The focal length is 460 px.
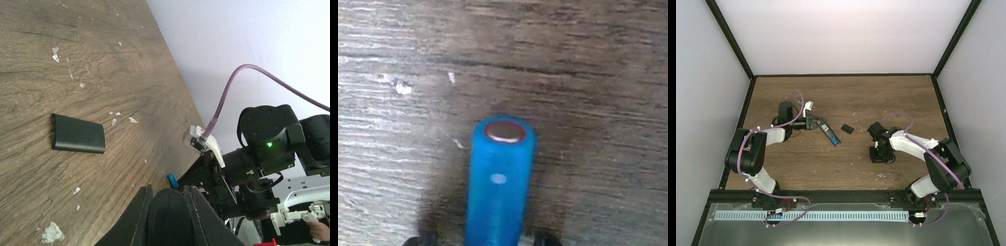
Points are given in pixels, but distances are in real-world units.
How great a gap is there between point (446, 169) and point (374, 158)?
0.047ft

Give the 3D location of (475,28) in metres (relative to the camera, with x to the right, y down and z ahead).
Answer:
(-0.004, -0.015, 0.074)

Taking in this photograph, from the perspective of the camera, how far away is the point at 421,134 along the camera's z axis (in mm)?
85

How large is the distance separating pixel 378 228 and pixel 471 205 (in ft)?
0.084

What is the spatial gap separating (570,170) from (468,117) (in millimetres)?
21

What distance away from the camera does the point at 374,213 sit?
96 mm

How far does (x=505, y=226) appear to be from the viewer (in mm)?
84

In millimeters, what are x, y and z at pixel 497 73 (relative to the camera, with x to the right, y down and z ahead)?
(-1, -8, 77)

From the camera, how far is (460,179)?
9.0 cm

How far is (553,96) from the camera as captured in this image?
0.078 metres

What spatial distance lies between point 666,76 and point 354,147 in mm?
58

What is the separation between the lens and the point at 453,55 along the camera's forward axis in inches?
3.01

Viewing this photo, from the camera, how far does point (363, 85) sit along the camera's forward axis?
0.081 metres

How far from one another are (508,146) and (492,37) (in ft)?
0.059

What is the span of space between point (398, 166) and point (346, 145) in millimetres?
11

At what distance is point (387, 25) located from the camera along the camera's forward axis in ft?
0.246

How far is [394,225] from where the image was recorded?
0.320 feet

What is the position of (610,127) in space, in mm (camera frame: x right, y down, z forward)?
(18, 1, 80)
